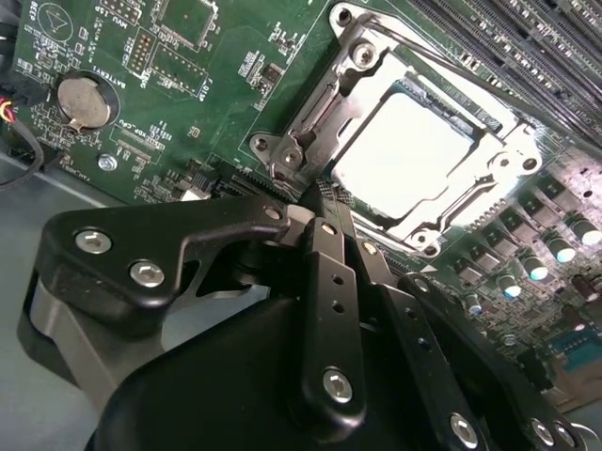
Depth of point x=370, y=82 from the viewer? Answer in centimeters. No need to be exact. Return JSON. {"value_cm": 13}
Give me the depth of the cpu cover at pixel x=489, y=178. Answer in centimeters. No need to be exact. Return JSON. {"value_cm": 15}
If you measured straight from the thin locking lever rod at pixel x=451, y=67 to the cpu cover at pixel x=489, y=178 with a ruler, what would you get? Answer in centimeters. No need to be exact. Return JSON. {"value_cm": 5}
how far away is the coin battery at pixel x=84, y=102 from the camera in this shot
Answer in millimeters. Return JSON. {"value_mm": 143}
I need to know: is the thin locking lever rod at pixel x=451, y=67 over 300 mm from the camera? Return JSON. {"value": false}
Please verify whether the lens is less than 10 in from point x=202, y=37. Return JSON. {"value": true}
